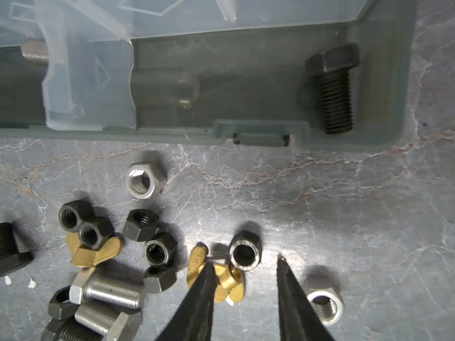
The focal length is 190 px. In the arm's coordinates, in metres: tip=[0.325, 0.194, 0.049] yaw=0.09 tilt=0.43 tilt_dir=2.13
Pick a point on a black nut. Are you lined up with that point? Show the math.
Black nut: at (245, 253)
Spot straight below the gripper: (258, 244)
Gap right in the picture ≈ -0.010 m
Gap up in the picture ≈ -0.011 m
Picture right, in the arm's axes = (cos(yaw), sin(yaw)) = (cos(0.09), sin(0.09)) = (0.996, 0.090)
Picture up, in the arm's axes = (-sin(yaw), cos(yaw)) = (-0.090, 0.996)
Move = gap right · picture right + gap up · picture up = -0.010 · (0.996, 0.090) + (-0.011) · (-0.090, 0.996) = (-0.009, -0.012) m
New position = tip + move = (0.325, 0.194) + (-0.009, -0.012) = (0.316, 0.182) m
Length of the move = √((-0.009)² + (-0.012)²) = 0.015 m
Lined up (within 0.02 m)? 0.015 < 0.02, so yes
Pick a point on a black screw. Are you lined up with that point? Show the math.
Black screw: at (332, 88)
Spot straight below the gripper: (258, 244)
Gap right in the picture ≈ 0.038 m
Gap up in the picture ≈ 0.089 m
Picture right, in the arm's axes = (cos(yaw), sin(yaw)) = (cos(0.09), sin(0.09)) = (0.996, 0.090)
Picture up, in the arm's axes = (-sin(yaw), cos(yaw)) = (-0.090, 0.996)
Move = gap right · picture right + gap up · picture up = 0.038 · (0.996, 0.090) + 0.089 · (-0.090, 0.996) = (0.030, 0.092) m
New position = tip + move = (0.325, 0.194) + (0.030, 0.092) = (0.355, 0.286) m
Length of the move = √(0.030² + 0.092²) = 0.097 m
Lined up (within 0.02 m)? 0.097 ≥ 0.02, so no
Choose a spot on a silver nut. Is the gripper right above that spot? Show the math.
Silver nut: at (323, 301)
Spot straight below the gripper: (258, 244)
Gap right in the picture ≈ 0.044 m
Gap up in the picture ≈ -0.037 m
Picture right, in the arm's axes = (cos(yaw), sin(yaw)) = (cos(0.09), sin(0.09)) = (0.996, 0.090)
Picture up, in the arm's axes = (-sin(yaw), cos(yaw)) = (-0.090, 0.996)
Move = gap right · picture right + gap up · picture up = 0.044 · (0.996, 0.090) + (-0.037) · (-0.090, 0.996) = (0.047, -0.033) m
New position = tip + move = (0.325, 0.194) + (0.047, -0.033) = (0.372, 0.161) m
Length of the move = √(0.047² + (-0.033)²) = 0.057 m
Lined up (within 0.02 m)? 0.057 ≥ 0.02, so no
